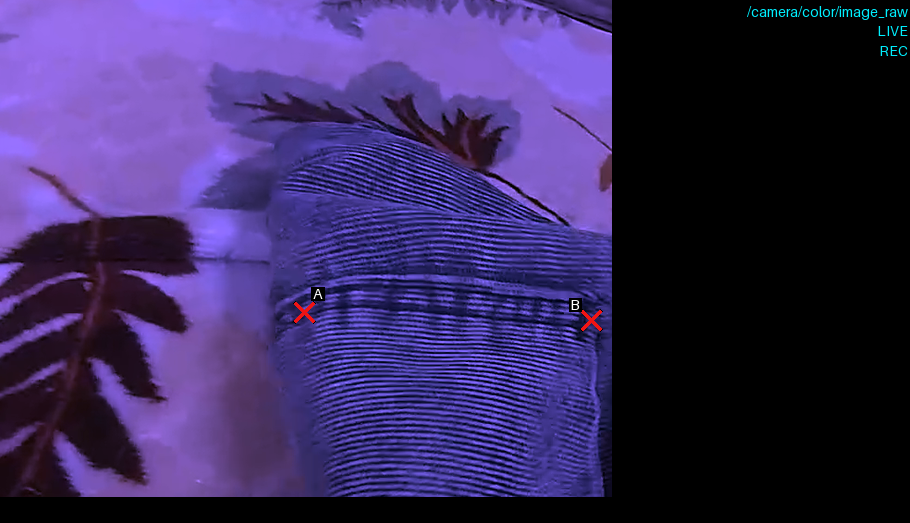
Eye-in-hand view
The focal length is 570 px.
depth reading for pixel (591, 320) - 114 millimetres
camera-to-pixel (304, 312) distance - 121 millimetres
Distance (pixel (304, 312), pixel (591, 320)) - 64 millimetres
